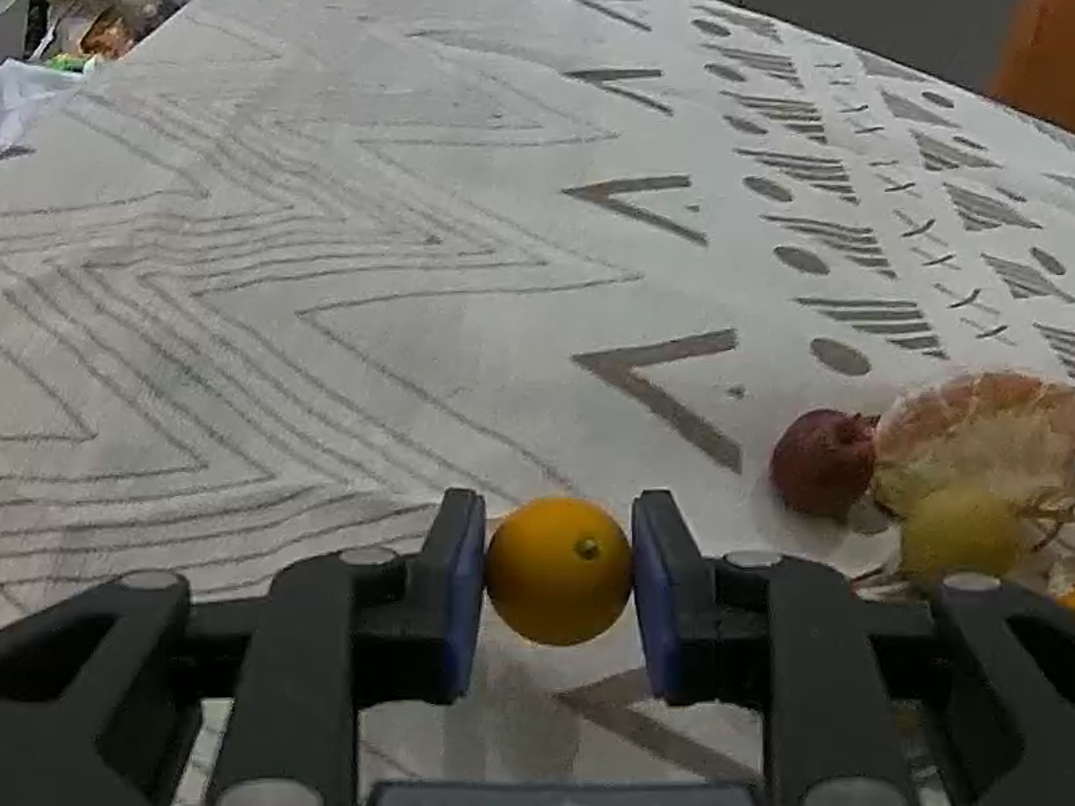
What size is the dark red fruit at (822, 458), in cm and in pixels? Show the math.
Actual size ~ 2.5 cm
Endpoints: (810, 518), (833, 410)
Size in pixels = sqrt((833 - 810)**2 + (518 - 410)**2) = 110 px
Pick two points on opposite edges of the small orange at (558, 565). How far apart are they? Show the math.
Actual size ~ 2.1 cm
Endpoints: (558, 496), (558, 647)
Size in pixels = 647 - 496 = 151 px
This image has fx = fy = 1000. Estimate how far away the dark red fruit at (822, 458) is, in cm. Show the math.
Depth = focal length * actual size / size in pixels = 1000 * 2.5 / 110 = 22.7 cm
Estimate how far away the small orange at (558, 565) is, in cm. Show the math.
Depth = focal length * actual size / size in pixels = 1000 * 2.1 / 151 = 13.9 cm
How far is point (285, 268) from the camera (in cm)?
23.1
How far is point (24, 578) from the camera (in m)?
0.148
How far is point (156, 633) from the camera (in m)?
0.083
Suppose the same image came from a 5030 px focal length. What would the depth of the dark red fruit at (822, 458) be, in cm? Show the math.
Depth = focal length * actual size / size in pixels = 5030 * 2.5 / 110 = 114.3 cm
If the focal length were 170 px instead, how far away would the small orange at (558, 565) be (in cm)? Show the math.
Depth = focal length * actual size / size in pixels = 170 * 2.1 / 151 = 2.4 cm
